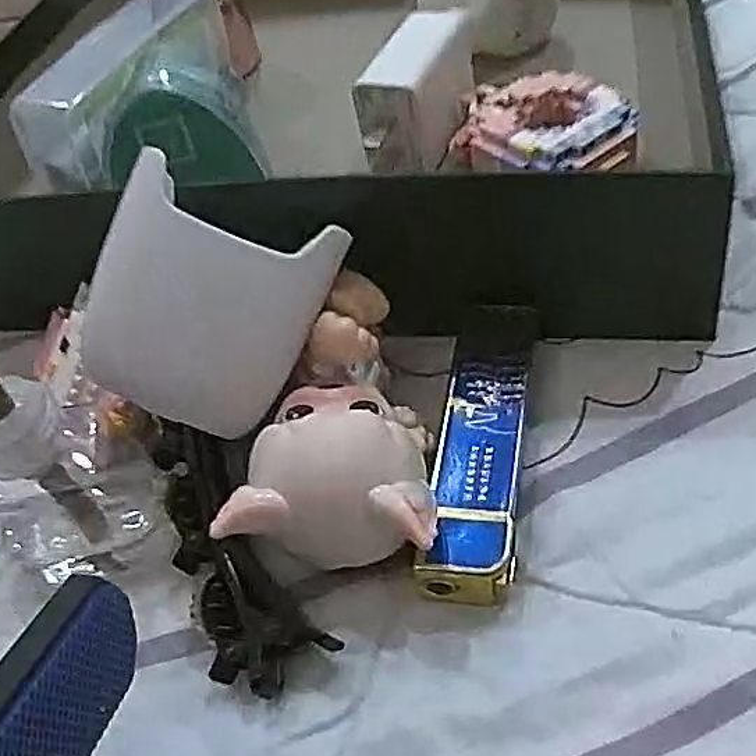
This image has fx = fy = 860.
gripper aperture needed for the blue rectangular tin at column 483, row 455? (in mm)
19 mm.

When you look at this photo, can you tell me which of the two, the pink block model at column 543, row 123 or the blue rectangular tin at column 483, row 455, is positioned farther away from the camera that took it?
The pink block model.

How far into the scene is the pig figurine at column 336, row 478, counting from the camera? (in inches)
6.8 in.

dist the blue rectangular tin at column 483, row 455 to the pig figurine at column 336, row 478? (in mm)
38 mm.

